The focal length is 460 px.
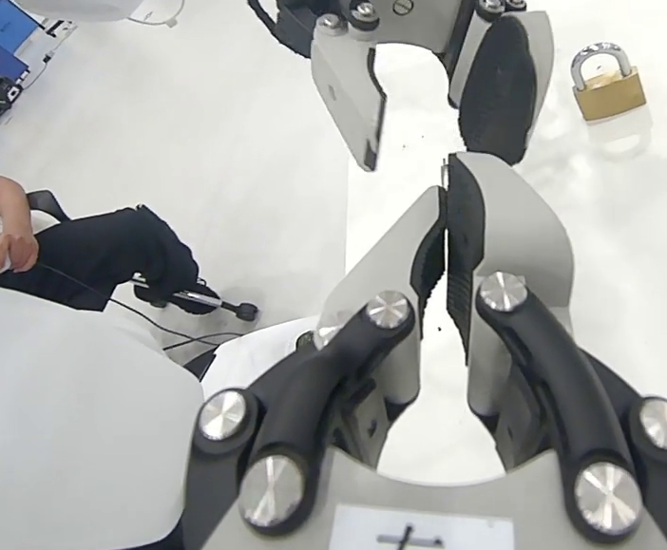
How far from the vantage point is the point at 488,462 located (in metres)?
0.265

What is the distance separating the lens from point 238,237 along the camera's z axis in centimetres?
188.5

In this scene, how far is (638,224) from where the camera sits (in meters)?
0.247

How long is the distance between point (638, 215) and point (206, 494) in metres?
0.273

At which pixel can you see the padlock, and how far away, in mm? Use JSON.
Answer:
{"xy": [610, 84], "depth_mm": 262}

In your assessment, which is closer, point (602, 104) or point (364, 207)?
point (602, 104)

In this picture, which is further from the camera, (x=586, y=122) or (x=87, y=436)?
(x=87, y=436)

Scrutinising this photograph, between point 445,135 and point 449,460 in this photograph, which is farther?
point 445,135

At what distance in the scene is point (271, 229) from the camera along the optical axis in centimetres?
177.6

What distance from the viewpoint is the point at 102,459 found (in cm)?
40.4

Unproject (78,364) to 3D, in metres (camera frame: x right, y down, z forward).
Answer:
(-0.201, 0.068, 0.414)

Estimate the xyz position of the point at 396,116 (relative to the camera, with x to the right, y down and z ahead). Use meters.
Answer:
(0.064, -0.162, 0.448)

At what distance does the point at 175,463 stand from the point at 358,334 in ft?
1.371

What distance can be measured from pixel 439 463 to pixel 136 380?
0.941 ft

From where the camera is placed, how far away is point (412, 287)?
0.097m

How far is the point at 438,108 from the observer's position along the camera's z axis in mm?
410

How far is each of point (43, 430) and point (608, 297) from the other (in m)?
0.394

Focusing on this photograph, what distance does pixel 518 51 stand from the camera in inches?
5.24
